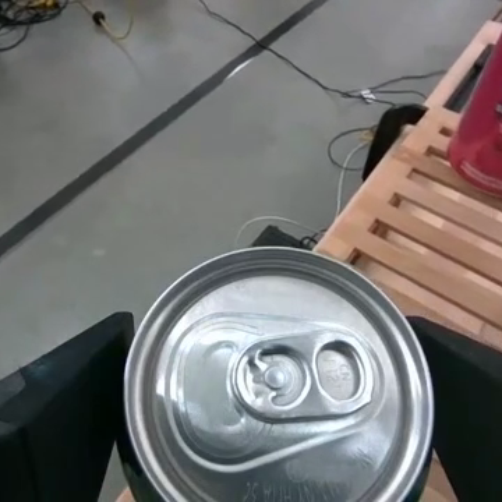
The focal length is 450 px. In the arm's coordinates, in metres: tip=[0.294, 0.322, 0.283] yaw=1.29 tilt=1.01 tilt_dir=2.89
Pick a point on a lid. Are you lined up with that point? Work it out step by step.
Lid: at (276, 388)
Spot straight below the gripper: (268, 334)
Error right in the picture: about 0.000 m
Error up in the picture: about -0.022 m
Picture right, in the arm's axes = (cos(yaw), sin(yaw)) = (cos(1.29), sin(1.29)) = (0.277, 0.961)
Picture up, in the arm's axes = (-sin(yaw), cos(yaw)) = (-0.961, 0.277)
Move = error right * picture right + error up * picture up = 0.000 * (0.277, 0.961) + (-0.022) * (-0.961, 0.277) = (0.021, -0.006) m
New position = tip + move = (0.294, 0.322) + (0.021, -0.006) = (0.315, 0.316) m
Distance to move = sqrt(0.021^2 + (-0.006)^2) = 0.022 m
Lined up (within 0.02 m)? 0.022 >= 0.02, so no
